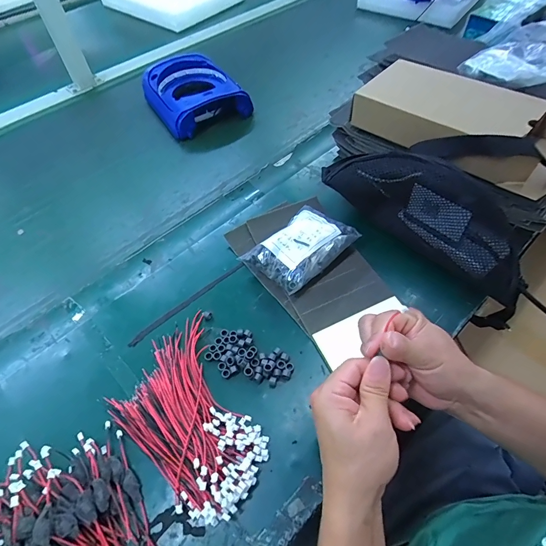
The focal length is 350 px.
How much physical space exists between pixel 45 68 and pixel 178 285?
111.7 cm

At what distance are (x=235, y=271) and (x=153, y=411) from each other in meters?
0.206

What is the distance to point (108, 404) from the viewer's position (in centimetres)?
39.4

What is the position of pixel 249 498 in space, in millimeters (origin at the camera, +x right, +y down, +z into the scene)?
(-22, 219, 337)

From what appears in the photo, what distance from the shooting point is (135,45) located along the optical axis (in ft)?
3.609

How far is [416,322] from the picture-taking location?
314 mm

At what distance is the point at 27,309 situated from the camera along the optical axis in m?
0.481

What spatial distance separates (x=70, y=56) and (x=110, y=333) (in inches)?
24.67

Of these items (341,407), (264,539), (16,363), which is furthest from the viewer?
(16,363)

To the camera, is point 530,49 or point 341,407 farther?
point 530,49

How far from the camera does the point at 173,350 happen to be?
425mm

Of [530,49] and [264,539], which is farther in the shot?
[530,49]

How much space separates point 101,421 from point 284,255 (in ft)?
0.931

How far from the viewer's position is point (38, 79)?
1.150m

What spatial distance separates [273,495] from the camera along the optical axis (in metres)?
0.334

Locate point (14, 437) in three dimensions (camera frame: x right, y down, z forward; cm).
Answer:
(-27.8, 17.7, 37.5)

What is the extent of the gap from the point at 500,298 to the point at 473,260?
0.054 meters

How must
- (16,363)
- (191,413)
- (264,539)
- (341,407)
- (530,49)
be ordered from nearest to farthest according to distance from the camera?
1. (341,407)
2. (264,539)
3. (191,413)
4. (16,363)
5. (530,49)

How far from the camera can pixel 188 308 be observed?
0.461 metres

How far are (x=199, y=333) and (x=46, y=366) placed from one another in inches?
7.44

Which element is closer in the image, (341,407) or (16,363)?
(341,407)

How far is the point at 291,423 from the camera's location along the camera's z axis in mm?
371

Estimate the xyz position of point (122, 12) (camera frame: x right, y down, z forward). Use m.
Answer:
(-0.426, -0.737, 0.986)
